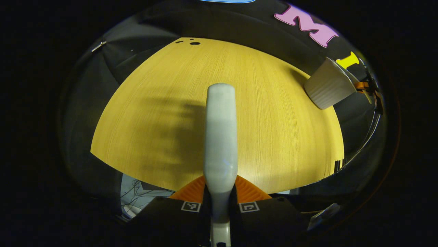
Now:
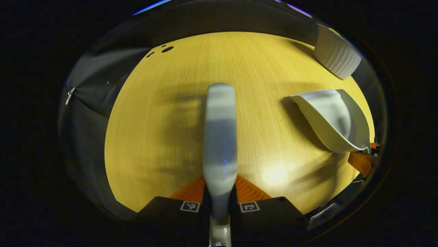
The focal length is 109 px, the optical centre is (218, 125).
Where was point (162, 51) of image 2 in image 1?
[190, 43]
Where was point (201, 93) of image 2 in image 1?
hidden
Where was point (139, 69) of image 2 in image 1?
[167, 50]
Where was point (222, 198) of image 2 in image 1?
on the gripper
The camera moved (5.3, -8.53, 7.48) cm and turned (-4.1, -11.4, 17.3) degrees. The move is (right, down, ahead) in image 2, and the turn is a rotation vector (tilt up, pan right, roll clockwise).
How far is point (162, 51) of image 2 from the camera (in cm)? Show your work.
Same point in image 1: (190, 43)
Lens distortion: too large to triangulate
Depth ~ 33.5 cm
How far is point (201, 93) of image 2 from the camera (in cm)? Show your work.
Same point in image 1: hidden, so can't triangulate
Depth ~ 21.0 cm
